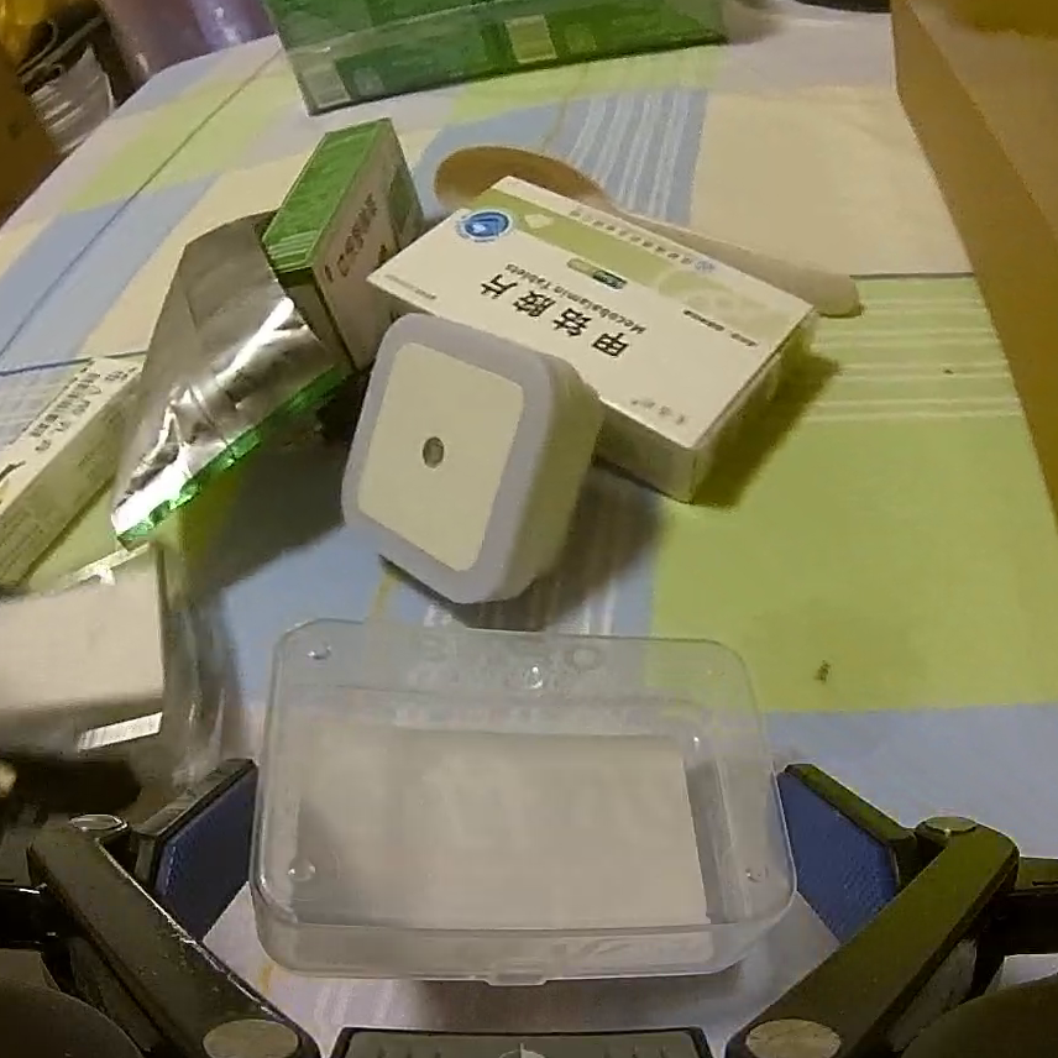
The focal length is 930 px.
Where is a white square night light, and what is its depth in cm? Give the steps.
Position in the image: (469, 455)
Edge pixels: (429, 588), (504, 340)
Size in the image = sqrt((504 - 429)**2 + (588 - 340)**2) = 259 px
Physical size ~ 6.3 cm
Distance = focal length * physical size / size in the image = 930 * 6.3 / 259 = 22.6 cm
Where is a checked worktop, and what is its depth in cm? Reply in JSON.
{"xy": [833, 591], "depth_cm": 22.7}
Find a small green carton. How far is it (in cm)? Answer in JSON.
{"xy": [345, 232], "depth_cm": 31.0}
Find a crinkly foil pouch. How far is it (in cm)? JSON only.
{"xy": [228, 387], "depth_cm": 25.2}
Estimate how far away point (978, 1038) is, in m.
0.055
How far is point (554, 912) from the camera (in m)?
0.120
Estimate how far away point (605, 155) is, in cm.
40.6
